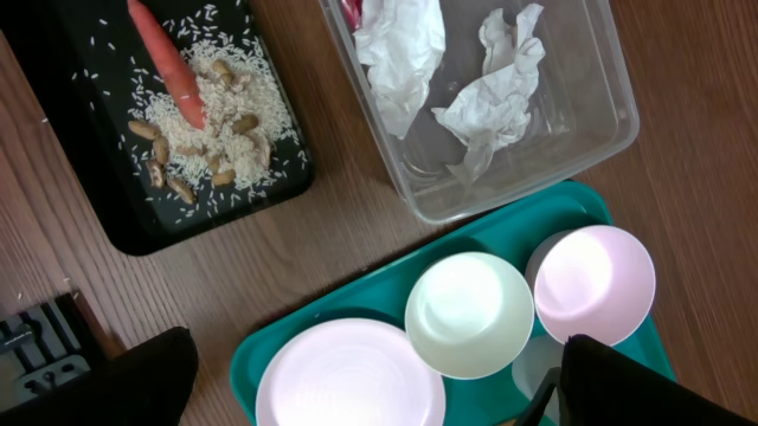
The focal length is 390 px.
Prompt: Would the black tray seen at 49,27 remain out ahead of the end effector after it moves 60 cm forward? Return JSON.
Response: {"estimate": false}

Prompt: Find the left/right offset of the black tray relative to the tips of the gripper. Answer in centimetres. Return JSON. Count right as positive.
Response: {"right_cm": -28.5}

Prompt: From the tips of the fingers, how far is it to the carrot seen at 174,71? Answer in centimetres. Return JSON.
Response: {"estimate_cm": 32.2}

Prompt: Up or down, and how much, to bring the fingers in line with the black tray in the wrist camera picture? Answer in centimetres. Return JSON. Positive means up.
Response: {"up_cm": 7.2}

